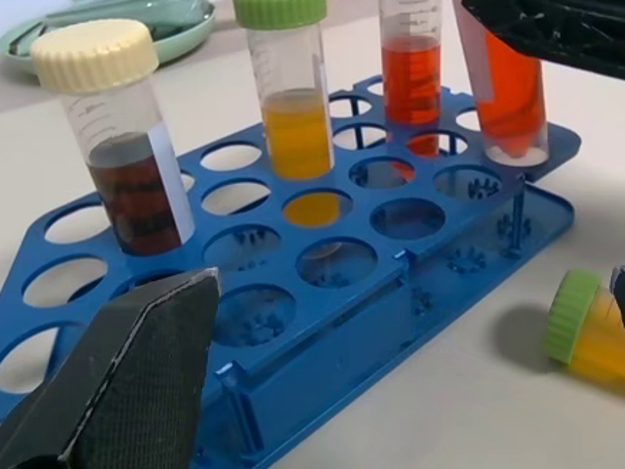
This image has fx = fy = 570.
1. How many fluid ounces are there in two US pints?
Two US pints contain 32 US fluid ounces.
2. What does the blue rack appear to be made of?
Rigid plastic
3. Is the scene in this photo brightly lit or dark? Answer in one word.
Bright
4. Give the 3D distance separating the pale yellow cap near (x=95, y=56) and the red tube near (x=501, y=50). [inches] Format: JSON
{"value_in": 5.5}
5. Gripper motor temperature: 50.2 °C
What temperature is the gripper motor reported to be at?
50.2 °C
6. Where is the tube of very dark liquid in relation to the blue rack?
The tube of very dark liquid is standing in the blue rack.
